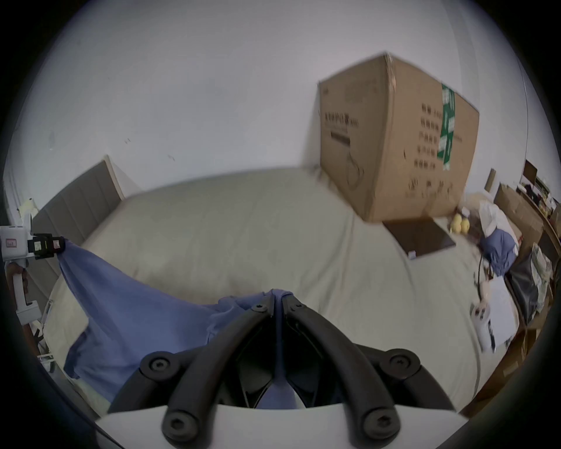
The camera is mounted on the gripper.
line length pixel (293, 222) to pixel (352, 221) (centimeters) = 19
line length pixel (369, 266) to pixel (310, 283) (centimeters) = 15
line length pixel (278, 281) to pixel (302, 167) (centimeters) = 77
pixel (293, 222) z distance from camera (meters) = 0.51
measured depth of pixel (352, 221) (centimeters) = 49
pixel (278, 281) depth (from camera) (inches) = 13
